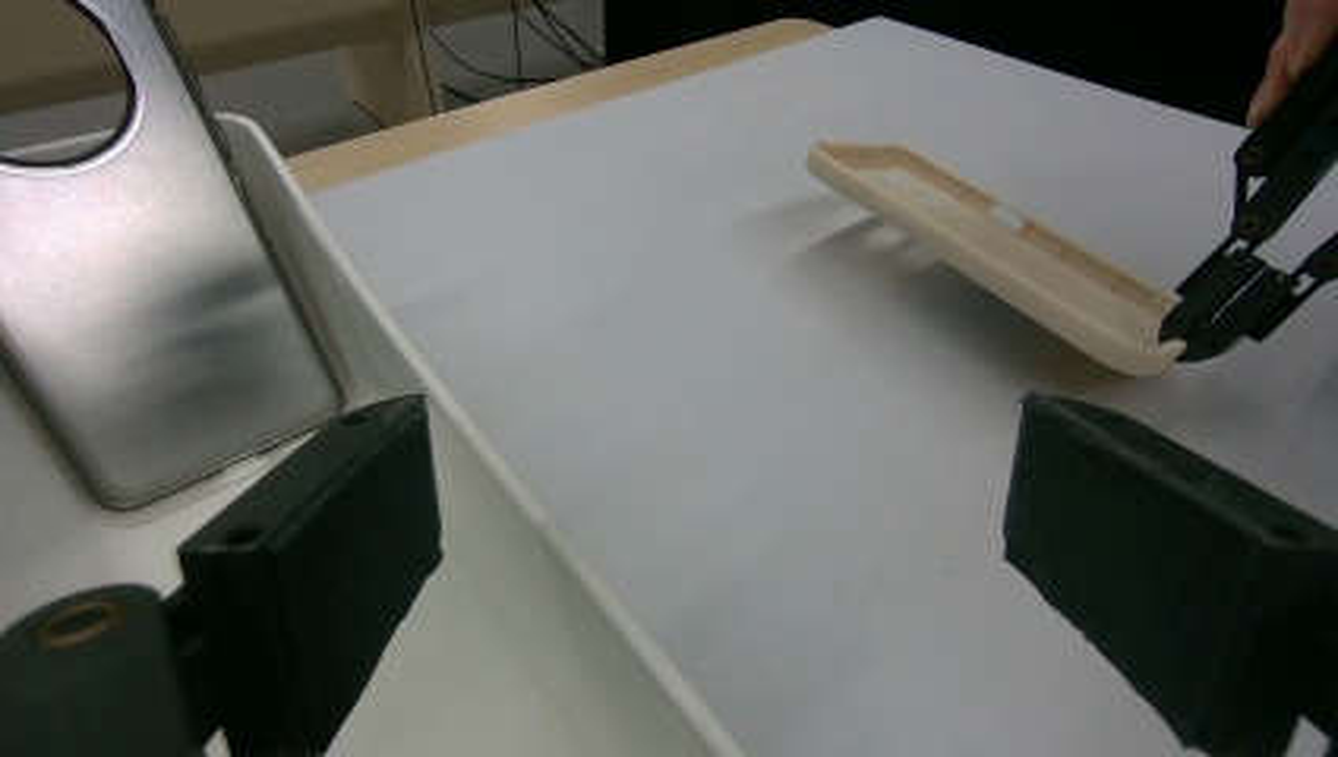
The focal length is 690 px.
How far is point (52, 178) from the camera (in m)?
0.201
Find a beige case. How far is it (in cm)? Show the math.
Pixel: (1090, 291)
Opposite edges: (811, 149), (1181, 353)
Apparent size = √((1181 − 811)² + (353 − 149)²) = 423 px
True size ≈ 17.3 cm
Depth = focal length × true size / apparent size = 690 × 17.3 / 423 = 28.2 cm
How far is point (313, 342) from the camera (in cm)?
24.3
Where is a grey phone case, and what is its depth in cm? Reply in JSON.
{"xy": [165, 361], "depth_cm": 22.2}
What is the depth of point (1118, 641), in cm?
7.8
